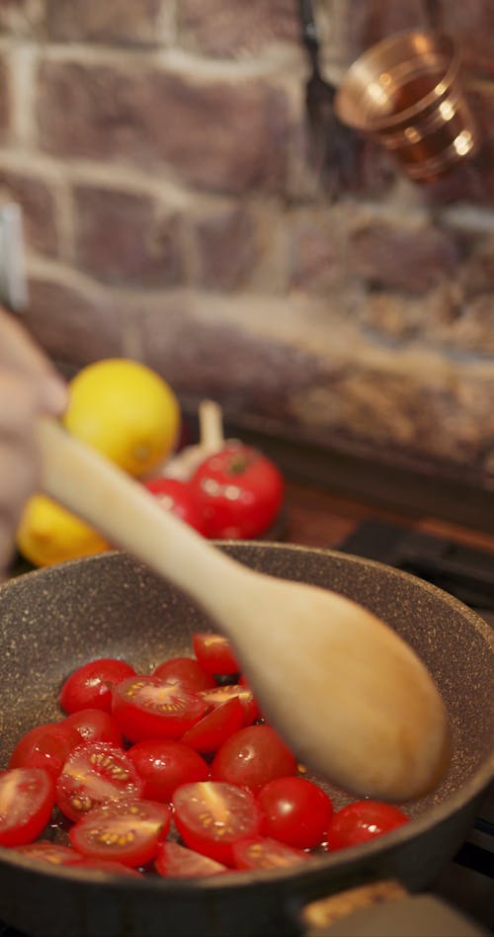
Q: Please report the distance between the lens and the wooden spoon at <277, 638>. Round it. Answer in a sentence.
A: The estimated depth of the wooden spoon at <277, 638> from the camera is 60 cm.
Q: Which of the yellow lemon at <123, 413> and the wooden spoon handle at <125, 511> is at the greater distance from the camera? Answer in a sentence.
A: Seen from the camera, of the yellow lemon at <123, 413> and the wooden spoon handle at <125, 511> the further one is the yellow lemon.
